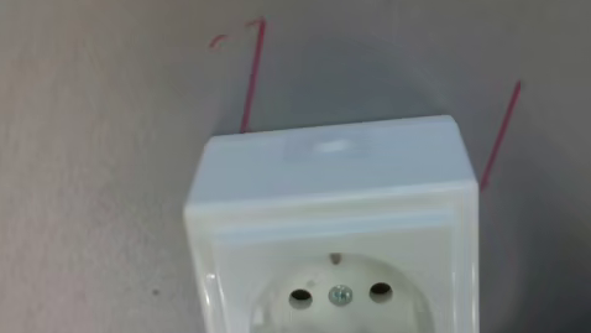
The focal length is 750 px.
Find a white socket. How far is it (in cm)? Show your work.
Position in the image: (351, 209)
Edges: (198, 286), (477, 267)
Size in pixels = √((477 − 198)² + (286 − 267)²) = 280 px
Actual size ≈ 5.9 cm
Distance from the camera = focal length × actual size / size in pixels = 750 × 5.9 / 280 = 15.8 cm
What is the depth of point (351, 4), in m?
0.181
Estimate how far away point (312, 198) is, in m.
0.151
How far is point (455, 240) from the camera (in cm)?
15.3
